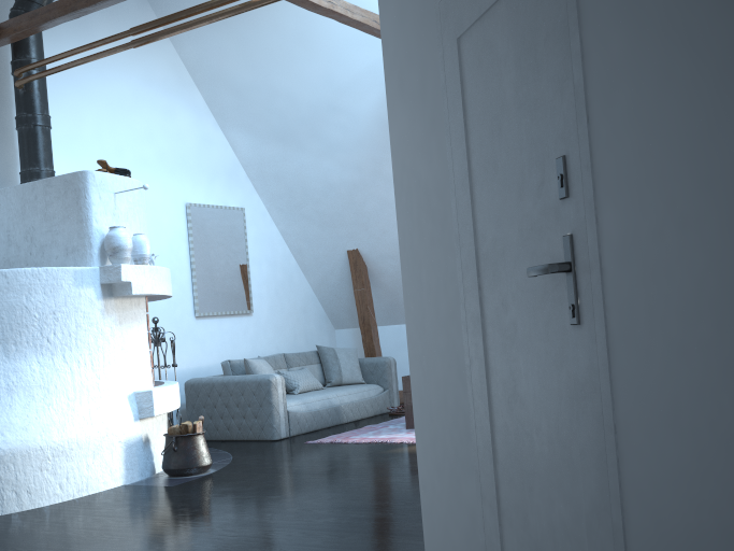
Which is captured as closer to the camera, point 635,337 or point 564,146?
point 635,337

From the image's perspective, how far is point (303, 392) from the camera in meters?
9.79

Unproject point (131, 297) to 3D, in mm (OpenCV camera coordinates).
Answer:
(-1790, 166, 7144)

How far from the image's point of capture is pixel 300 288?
11532 millimetres

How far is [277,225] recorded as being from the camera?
11216 mm

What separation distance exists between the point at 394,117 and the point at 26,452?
368cm

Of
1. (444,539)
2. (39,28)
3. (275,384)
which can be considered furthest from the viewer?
(275,384)

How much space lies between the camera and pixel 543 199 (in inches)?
96.9

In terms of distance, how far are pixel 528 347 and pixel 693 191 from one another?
895 mm

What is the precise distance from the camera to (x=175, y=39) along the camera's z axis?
9892 millimetres

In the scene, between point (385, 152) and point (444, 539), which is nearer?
point (444, 539)

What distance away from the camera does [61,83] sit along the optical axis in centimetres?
857

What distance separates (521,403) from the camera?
2.69 m

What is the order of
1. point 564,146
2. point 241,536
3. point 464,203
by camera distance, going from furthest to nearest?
point 241,536 → point 464,203 → point 564,146

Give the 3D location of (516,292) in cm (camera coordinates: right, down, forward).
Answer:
(41, 5, 267)

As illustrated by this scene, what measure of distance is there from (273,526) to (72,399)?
87.2 inches

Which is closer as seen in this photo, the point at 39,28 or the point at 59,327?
the point at 59,327

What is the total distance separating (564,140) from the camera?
7.56 feet

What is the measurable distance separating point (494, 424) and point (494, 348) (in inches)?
9.4

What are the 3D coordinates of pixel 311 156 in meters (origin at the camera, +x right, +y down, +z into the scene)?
(-0.61, -1.28, 10.34)

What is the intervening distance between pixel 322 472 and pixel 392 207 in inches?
174

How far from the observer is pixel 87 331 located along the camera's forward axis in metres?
6.69

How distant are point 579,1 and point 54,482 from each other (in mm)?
5090
